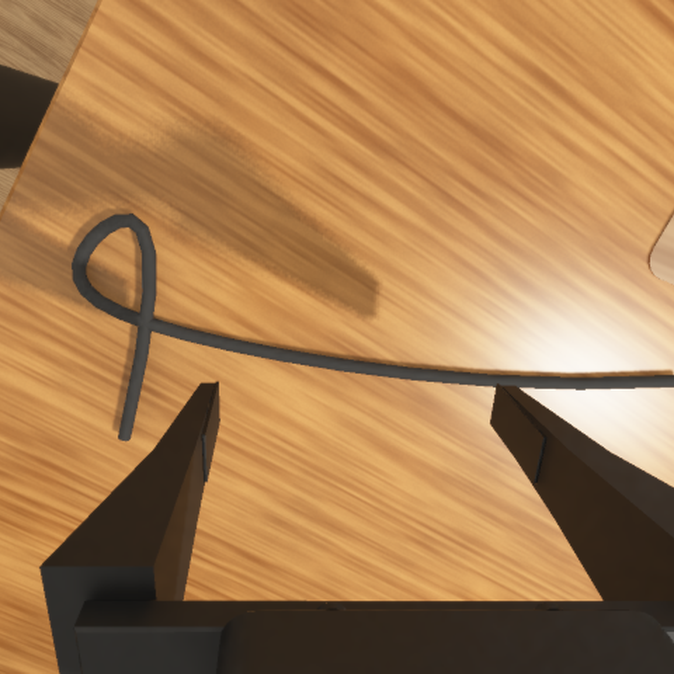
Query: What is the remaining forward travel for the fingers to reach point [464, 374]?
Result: 1.7 in
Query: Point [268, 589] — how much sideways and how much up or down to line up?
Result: Left: 1.2 in; down: 4.8 in
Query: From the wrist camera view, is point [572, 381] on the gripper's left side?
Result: No
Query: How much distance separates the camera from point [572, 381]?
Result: 8.6 in
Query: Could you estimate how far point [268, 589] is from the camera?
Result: 10.0 in
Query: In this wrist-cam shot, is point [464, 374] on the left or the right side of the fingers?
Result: Right
